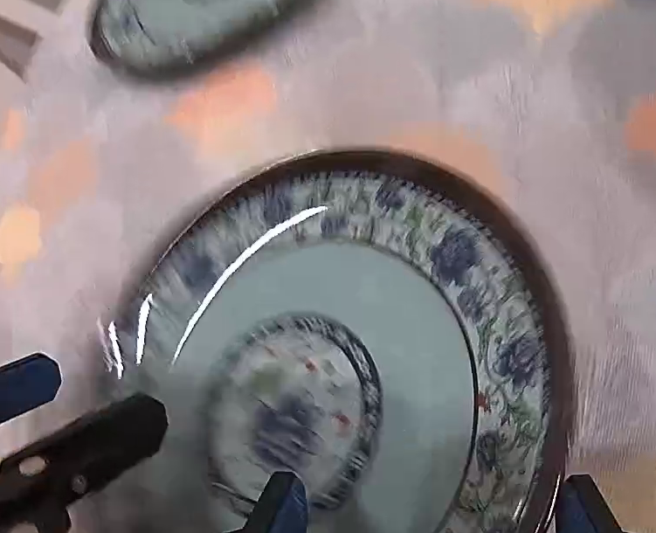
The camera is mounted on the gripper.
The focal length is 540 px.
[request] I want to know how far pixel x=207, y=381 is from the camera. Report lengths in inches. Roughly is fine.
[reply] 7
[request] Let me know the depth of pixel x=506, y=61. Report lengths in inches. Roughly is fine.
[reply] 7
[request] what is the distance from camera to pixel x=36, y=232 minus the distance to pixel x=309, y=245
Report lengths in inches. Roughly is fine.
[reply] 3
